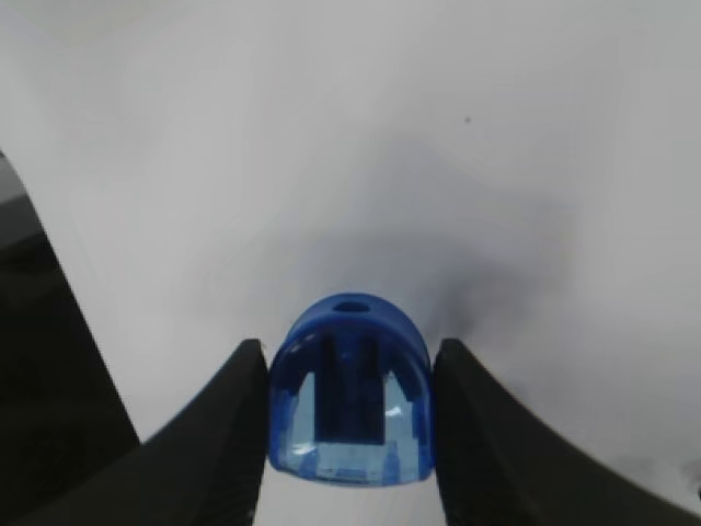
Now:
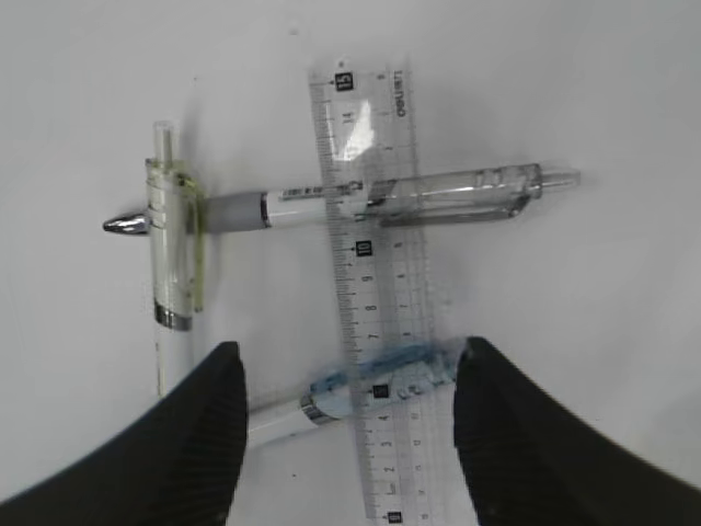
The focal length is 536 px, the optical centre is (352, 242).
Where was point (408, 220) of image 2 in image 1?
out of view
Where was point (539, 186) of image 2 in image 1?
out of view
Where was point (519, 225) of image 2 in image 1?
out of view
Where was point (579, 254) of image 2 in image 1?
out of view
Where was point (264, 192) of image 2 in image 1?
out of view
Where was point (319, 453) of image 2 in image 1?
out of view
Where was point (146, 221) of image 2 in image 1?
out of view
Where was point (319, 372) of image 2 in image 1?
out of view
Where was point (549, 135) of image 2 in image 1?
out of view
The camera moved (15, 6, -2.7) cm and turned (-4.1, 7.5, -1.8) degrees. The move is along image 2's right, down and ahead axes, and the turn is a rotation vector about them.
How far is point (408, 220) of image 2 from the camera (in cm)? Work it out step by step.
Same point in image 1: out of view, so can't triangulate
Estimated depth ≈ 16.9 cm
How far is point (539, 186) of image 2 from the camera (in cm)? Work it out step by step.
Same point in image 1: out of view, so can't triangulate
Estimated depth ≈ 16.2 cm
